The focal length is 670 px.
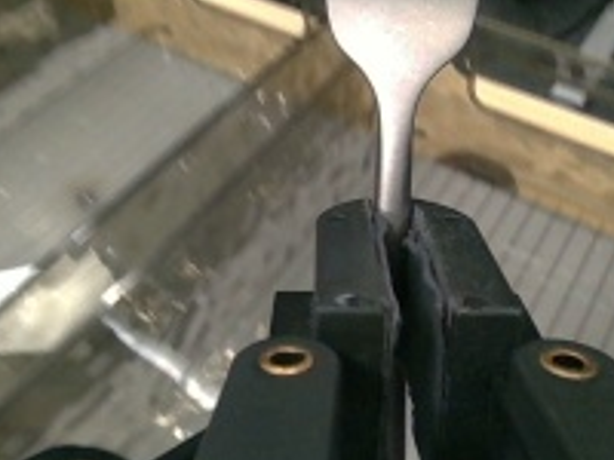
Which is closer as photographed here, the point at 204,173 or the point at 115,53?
the point at 204,173

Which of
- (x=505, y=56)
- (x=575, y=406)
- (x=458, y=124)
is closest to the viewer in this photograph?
(x=575, y=406)

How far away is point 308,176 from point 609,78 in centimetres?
12.6

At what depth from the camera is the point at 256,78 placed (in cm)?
25.5

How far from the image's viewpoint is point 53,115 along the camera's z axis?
360 millimetres

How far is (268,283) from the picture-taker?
0.284m

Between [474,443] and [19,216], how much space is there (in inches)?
11.27

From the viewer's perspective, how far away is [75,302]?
0.222 metres

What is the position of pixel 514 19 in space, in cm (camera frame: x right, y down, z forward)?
(49.1, -49.9, 154.9)

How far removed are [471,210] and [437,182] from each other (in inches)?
0.87

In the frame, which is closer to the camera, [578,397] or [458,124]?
[578,397]

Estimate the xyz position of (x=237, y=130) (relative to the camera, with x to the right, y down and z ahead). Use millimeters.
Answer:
(-26, -39, 258)

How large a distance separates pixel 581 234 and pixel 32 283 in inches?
8.88

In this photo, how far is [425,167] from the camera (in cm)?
32.5

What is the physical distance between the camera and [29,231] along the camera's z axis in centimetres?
31.0

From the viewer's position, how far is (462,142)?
0.320 m

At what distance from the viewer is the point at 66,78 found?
0.379m

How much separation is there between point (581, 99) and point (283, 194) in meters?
0.130

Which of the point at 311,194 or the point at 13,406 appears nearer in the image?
the point at 13,406

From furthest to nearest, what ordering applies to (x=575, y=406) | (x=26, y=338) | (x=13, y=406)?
(x=26, y=338) → (x=13, y=406) → (x=575, y=406)

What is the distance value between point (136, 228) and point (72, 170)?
12.0cm

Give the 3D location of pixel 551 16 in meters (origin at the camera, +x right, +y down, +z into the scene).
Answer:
(0.579, -0.506, 1.547)

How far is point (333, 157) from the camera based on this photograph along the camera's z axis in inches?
11.46
